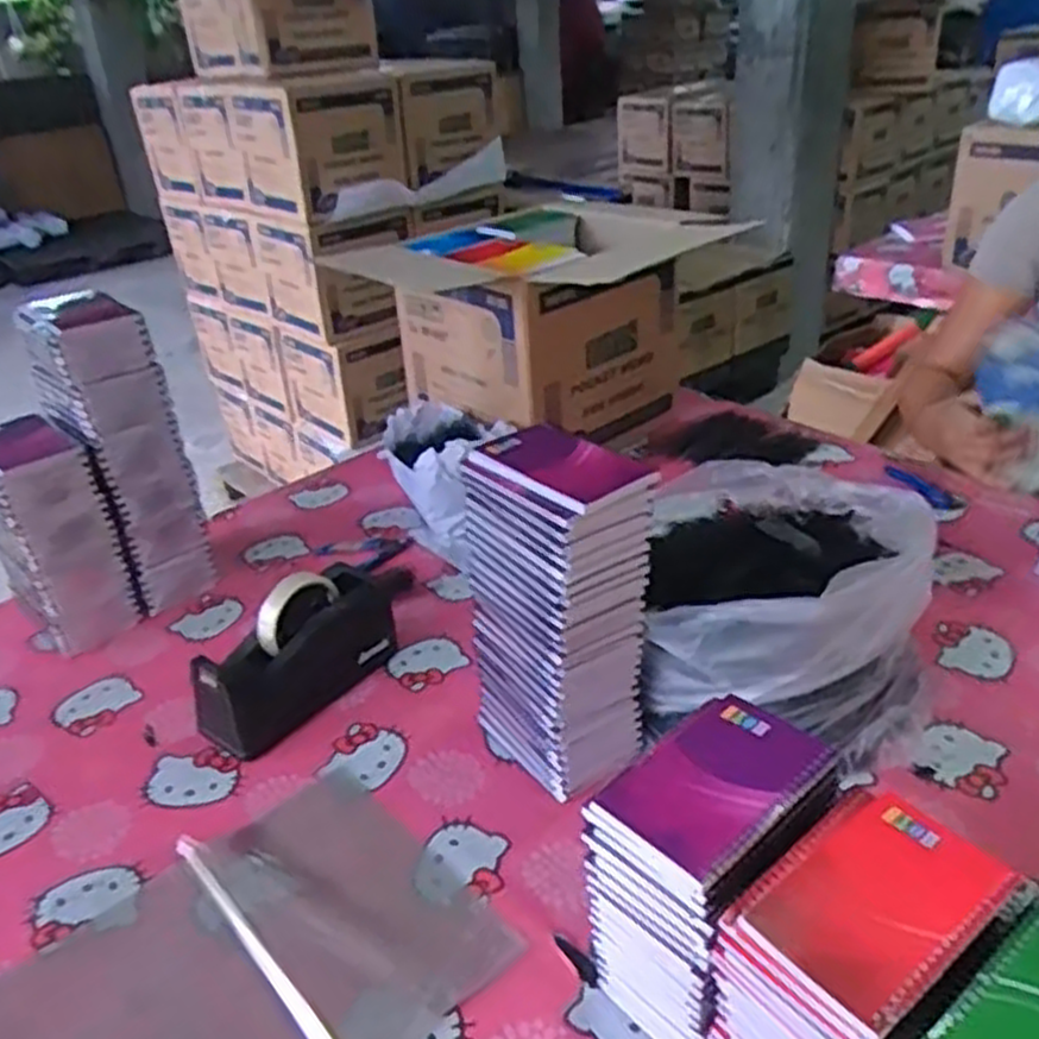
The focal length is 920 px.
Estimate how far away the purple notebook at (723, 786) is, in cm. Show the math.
Endpoints: (800, 730), (654, 878)
True span ≈ 12.3 cm
Span in the image = √((800 - 654)² + (878 - 730)²) = 208 px
Distance = focal length × true span / span in the image = 920 × 12.3 / 208 = 54.4 cm
